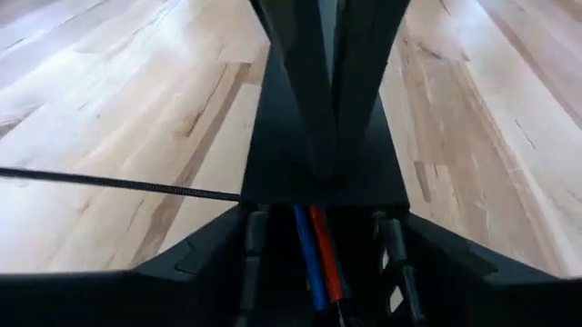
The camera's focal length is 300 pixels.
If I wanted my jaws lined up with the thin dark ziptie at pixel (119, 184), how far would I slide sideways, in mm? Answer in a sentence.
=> Seen from the wrist camera, the thin dark ziptie at pixel (119, 184) is offset from the fingertips by 105 mm left.
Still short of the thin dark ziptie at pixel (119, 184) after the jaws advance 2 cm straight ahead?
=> Yes
